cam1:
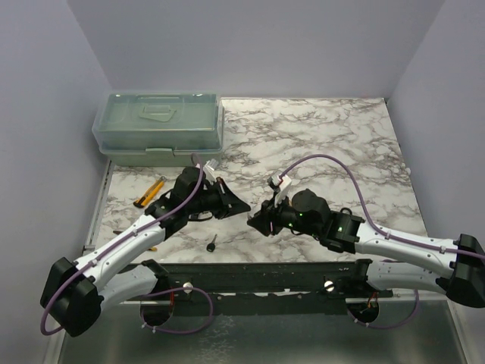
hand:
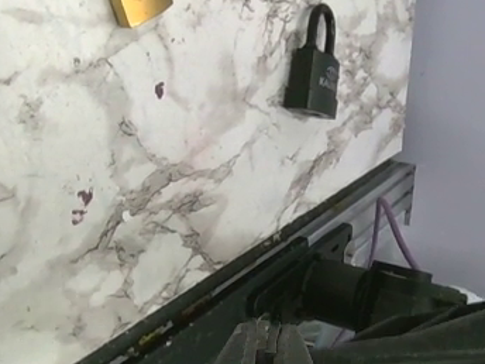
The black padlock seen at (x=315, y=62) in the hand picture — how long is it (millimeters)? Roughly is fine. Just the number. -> 94
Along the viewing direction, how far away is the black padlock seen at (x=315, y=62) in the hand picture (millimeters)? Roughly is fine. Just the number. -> 438
